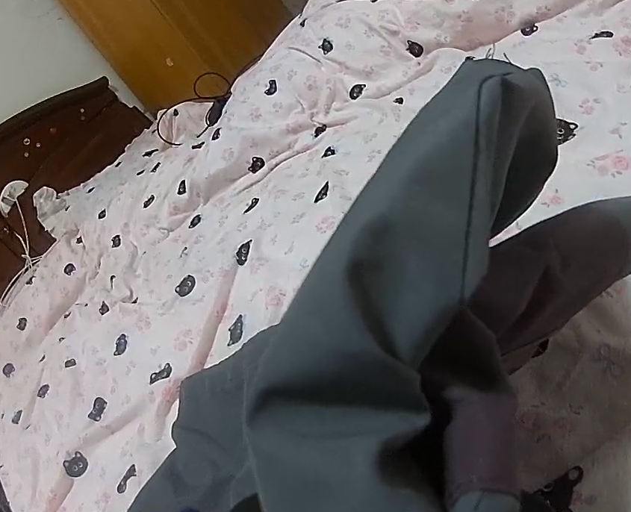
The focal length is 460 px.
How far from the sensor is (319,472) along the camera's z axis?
7.1 cm

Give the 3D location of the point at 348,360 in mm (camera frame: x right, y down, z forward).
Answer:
(5, 18, 77)

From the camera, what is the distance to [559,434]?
17.6 centimetres

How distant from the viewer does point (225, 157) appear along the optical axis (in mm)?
793

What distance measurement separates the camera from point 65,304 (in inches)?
37.82

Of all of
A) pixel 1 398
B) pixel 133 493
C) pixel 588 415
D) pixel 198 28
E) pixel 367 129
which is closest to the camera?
pixel 588 415

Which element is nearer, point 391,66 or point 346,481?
point 346,481

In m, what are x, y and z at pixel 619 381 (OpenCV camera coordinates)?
(0.139, 0.058, 0.173)

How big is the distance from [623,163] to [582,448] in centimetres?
19.8

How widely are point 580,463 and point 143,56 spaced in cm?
186.0

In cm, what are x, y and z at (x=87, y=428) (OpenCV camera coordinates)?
(-29.5, 20.7, 49.9)

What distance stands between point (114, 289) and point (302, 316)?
0.815 meters

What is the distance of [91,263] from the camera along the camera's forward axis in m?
1.037

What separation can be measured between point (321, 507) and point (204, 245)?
2.096ft

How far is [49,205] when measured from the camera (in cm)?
133.7

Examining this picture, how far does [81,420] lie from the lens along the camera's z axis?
522 millimetres

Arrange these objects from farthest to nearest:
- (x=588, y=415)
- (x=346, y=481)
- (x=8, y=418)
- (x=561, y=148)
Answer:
(x=8, y=418)
(x=561, y=148)
(x=588, y=415)
(x=346, y=481)

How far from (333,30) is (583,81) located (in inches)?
19.33

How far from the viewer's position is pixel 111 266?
3.018ft

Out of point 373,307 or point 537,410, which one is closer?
point 373,307

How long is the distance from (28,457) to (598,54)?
2.889 feet

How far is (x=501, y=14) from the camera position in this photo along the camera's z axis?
1.701 feet

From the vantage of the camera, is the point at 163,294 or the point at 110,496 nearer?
the point at 110,496
